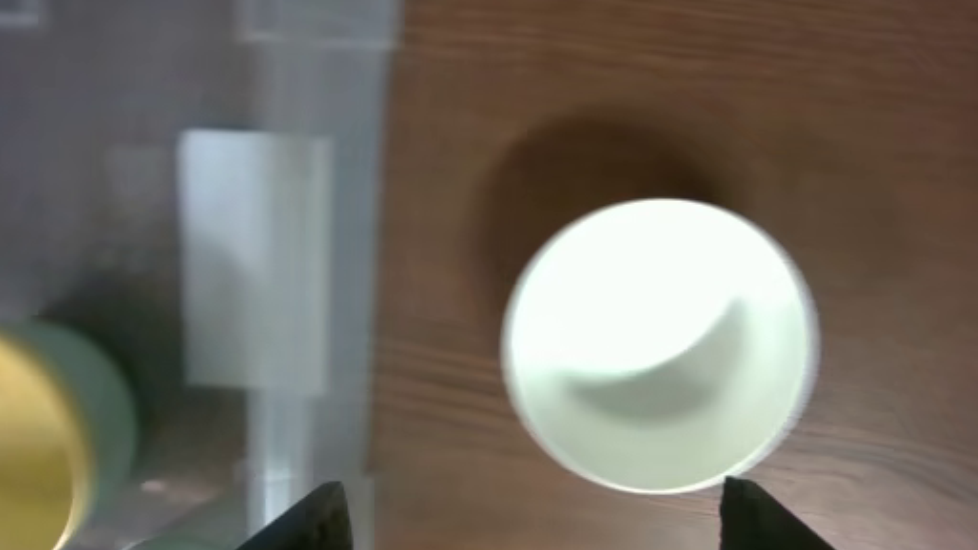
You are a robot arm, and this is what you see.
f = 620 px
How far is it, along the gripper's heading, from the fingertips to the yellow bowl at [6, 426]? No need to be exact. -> Still 18 cm.
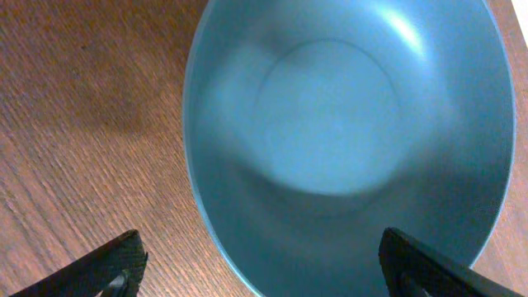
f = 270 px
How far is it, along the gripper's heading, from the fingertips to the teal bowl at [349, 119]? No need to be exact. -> Still 10 cm.
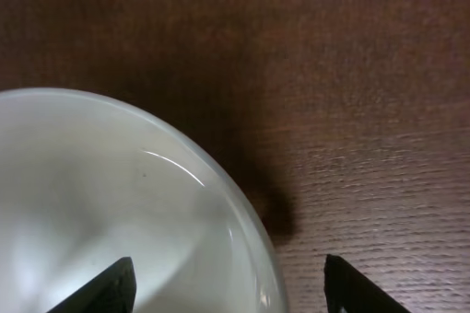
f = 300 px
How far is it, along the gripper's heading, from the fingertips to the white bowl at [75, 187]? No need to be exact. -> Still 3 cm.
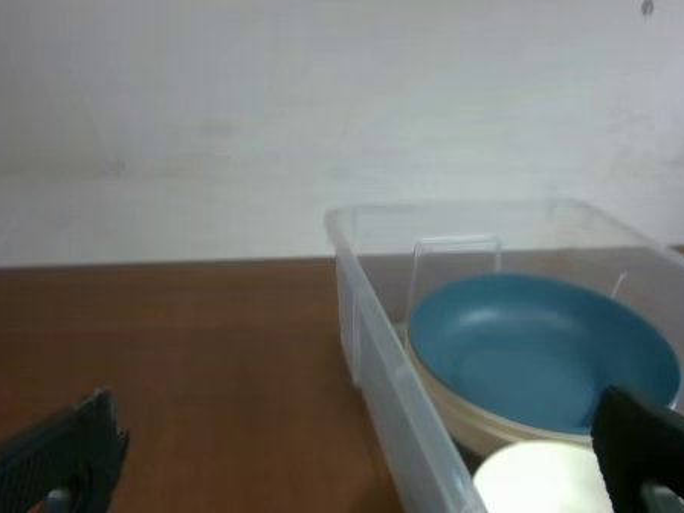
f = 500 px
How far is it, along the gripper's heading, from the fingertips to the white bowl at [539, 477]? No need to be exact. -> Still 13 cm.
